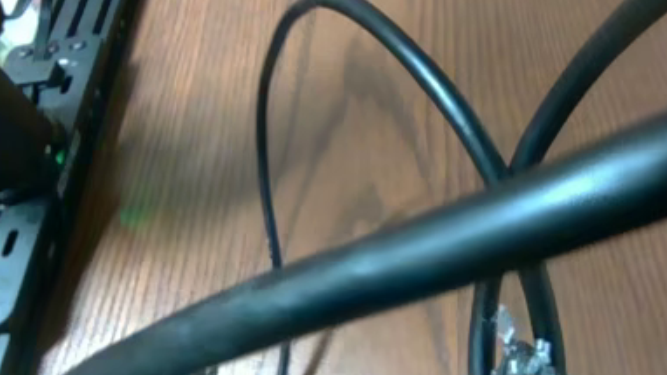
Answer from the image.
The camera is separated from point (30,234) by 11.6 inches.
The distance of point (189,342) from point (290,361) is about 8.4 inches.
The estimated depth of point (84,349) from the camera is 11.2 inches.
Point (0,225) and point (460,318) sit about 9.6 inches from each other.
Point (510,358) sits 3.4 inches from the camera.
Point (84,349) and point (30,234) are 2.6 inches apart.
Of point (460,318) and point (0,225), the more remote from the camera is point (0,225).
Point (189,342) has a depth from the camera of 2.4 inches.
